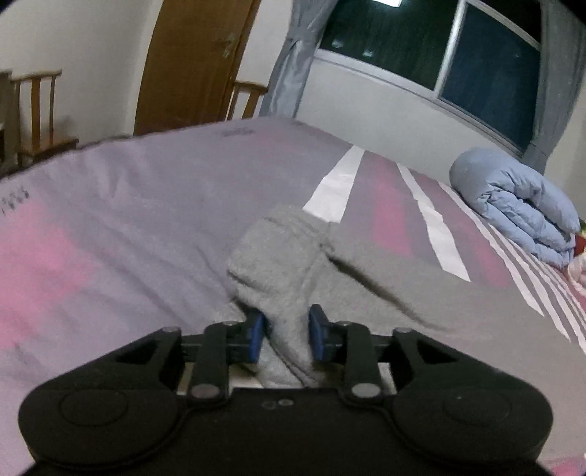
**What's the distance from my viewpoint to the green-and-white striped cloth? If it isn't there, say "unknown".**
unknown

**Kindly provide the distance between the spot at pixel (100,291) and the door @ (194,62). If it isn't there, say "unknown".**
1921 millimeters.

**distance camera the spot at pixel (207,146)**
445 millimeters.

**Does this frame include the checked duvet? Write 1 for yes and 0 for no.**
0

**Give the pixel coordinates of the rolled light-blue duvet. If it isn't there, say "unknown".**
(519,208)

